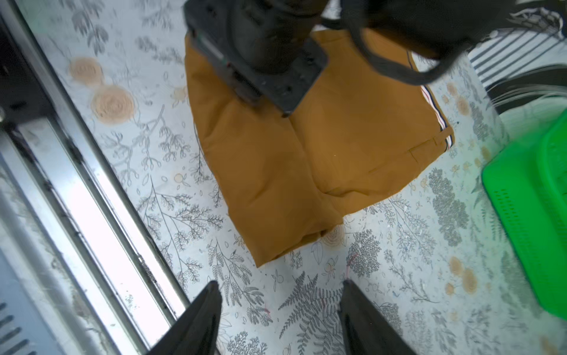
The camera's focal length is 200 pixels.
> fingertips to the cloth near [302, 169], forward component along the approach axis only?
Roughly 132 millimetres ahead of the tips.
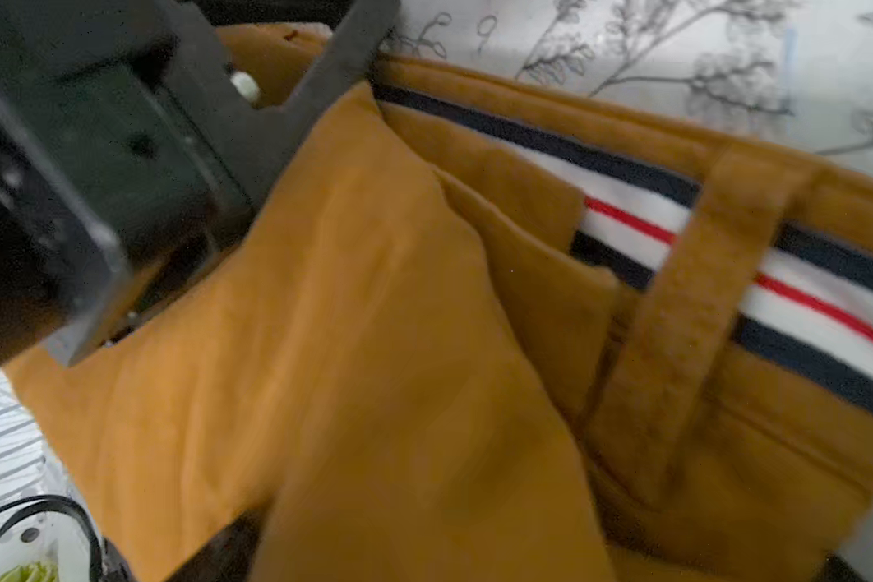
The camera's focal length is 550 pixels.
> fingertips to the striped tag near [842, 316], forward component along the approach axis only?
Roughly 5 millimetres ahead of the tips.
